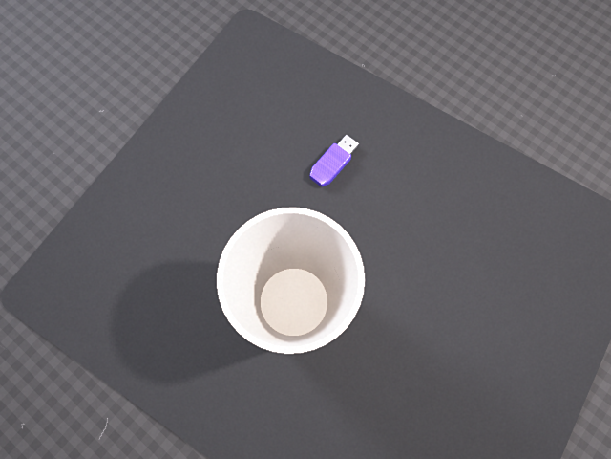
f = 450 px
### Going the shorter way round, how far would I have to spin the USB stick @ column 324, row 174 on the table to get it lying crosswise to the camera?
51 deg

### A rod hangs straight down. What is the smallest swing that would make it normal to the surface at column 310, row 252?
83 deg

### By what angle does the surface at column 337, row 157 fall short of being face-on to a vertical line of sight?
0 deg

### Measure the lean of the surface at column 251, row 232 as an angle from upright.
8 deg

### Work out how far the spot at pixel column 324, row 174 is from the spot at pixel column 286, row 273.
3 inches

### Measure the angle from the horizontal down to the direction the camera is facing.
73 deg

